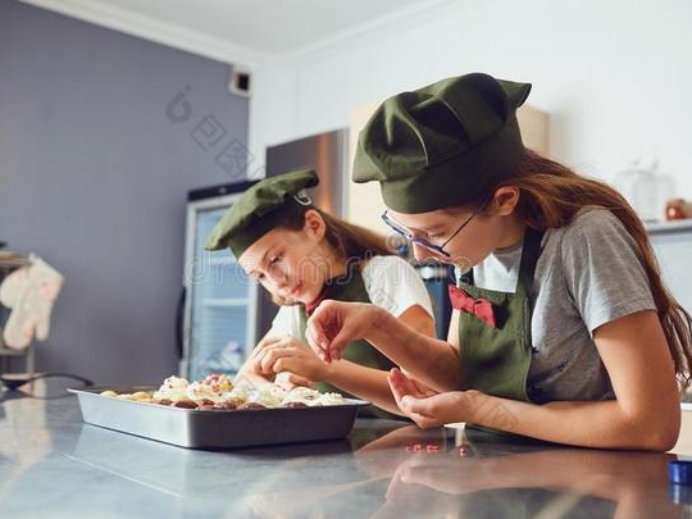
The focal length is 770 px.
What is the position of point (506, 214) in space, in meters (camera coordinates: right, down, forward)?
(0.23, -0.07, 1.13)

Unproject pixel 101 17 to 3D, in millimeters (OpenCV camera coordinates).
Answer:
(-1373, -1362, 4336)

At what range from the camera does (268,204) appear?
5.23 ft

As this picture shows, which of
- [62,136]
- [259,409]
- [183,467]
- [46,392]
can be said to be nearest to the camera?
[183,467]

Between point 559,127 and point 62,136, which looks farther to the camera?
point 62,136

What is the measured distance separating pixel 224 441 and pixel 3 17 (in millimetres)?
3714

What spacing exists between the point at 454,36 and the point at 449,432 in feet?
10.2

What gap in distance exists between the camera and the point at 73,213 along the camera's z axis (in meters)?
4.22

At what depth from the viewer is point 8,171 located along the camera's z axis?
3.98 m

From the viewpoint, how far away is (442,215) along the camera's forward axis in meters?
1.10

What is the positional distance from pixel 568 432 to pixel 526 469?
0.20 metres

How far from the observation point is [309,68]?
189 inches

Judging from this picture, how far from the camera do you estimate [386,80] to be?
4.31 metres

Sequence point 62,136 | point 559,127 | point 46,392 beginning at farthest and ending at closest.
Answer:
1. point 62,136
2. point 559,127
3. point 46,392

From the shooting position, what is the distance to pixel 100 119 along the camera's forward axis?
4.36 meters

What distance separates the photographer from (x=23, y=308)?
372 centimetres

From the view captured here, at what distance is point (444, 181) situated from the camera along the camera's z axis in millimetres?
1043

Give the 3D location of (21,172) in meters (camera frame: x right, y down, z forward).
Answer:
(-1.70, -0.46, 4.03)

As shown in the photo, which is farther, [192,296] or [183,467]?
[192,296]

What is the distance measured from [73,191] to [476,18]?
7.64 feet

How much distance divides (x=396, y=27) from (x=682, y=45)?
1.64m

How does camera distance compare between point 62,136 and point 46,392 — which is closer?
point 46,392

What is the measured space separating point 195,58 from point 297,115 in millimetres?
731
